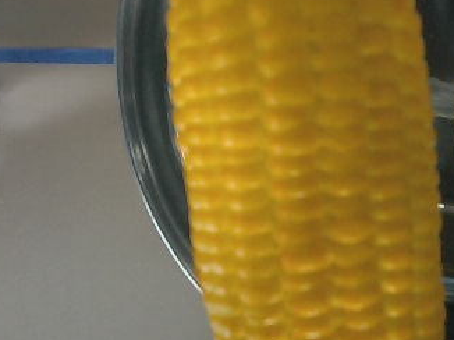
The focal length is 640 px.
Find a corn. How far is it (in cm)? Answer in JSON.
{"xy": [301, 89], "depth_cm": 10.2}
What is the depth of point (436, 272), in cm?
11.7
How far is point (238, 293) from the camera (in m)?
0.109
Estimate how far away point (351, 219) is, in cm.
10.5
